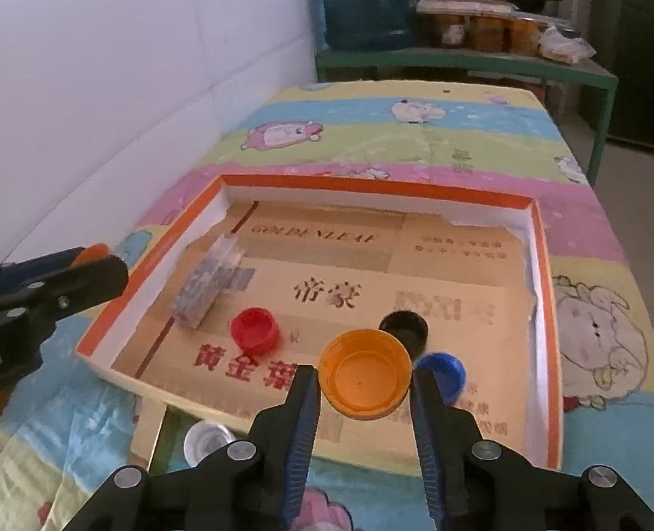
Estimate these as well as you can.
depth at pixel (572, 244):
28.5 cm
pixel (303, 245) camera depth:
31.5 cm
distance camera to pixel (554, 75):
76.1 cm
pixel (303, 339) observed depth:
24.7 cm
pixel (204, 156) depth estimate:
51.6 cm
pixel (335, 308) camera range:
25.9 cm
